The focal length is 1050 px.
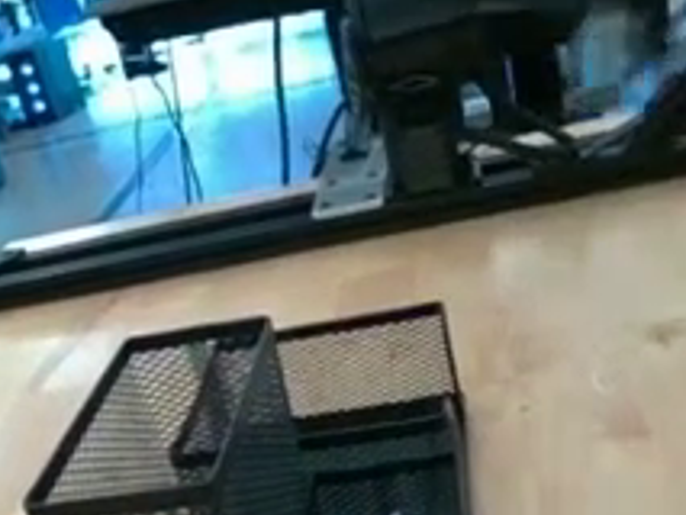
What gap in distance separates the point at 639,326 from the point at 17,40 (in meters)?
4.537

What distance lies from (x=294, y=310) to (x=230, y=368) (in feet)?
0.898

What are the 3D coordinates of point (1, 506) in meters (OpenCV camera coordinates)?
(-0.158, 0.115, 0.466)

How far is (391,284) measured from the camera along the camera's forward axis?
2.027 ft

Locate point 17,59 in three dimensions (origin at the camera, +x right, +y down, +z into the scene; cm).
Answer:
(-143.6, -86.2, 466.7)

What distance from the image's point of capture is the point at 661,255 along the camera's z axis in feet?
1.851

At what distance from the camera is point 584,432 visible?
0.417 meters

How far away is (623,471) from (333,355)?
13.3 cm

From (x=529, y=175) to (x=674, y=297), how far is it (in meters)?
0.192

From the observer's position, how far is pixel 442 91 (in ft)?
2.285

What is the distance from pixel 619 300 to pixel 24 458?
12.08 inches

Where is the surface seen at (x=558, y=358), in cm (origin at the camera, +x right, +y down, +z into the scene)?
(9.8, 4.7, 48.2)

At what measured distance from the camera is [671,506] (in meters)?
0.359

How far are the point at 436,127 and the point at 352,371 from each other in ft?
0.928

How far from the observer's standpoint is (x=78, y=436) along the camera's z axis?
29.4 cm

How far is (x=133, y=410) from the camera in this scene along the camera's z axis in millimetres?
330

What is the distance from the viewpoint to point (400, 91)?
69.9cm

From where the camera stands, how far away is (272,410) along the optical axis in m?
0.333
